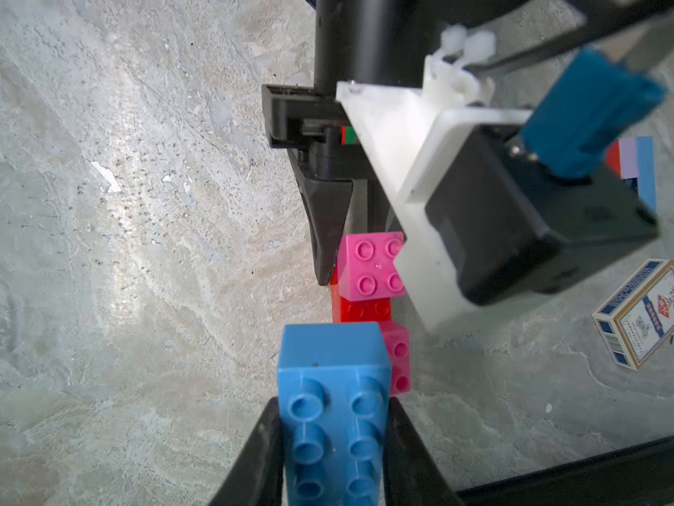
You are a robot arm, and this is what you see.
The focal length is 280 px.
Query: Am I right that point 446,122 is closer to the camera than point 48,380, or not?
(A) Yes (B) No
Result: (A) Yes
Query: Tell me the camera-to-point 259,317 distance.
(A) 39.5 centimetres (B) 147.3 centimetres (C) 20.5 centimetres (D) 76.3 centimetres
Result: (C) 20.5 centimetres
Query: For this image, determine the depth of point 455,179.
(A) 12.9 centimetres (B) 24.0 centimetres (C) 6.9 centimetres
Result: (C) 6.9 centimetres
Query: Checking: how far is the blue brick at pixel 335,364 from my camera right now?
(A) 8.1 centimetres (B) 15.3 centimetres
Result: (A) 8.1 centimetres
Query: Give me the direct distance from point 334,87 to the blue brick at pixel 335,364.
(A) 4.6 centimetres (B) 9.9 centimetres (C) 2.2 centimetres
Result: (B) 9.9 centimetres
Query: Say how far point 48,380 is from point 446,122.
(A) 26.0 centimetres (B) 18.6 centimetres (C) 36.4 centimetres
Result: (A) 26.0 centimetres
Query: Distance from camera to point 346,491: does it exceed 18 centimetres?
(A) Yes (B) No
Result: (B) No
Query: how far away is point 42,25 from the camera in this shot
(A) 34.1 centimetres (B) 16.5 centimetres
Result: (B) 16.5 centimetres
